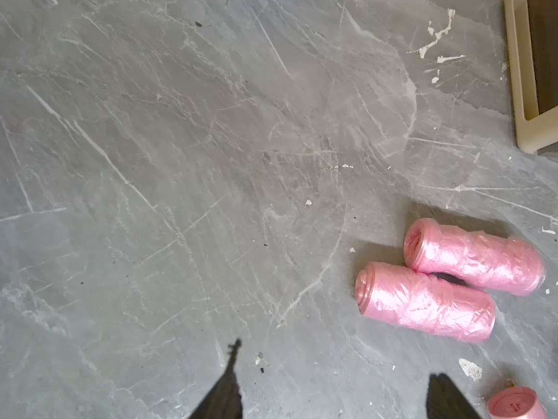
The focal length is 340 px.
the pink roll @ 496,263 max extent: 11 cm
the pink roll @ 496,263 depth value: 25 cm
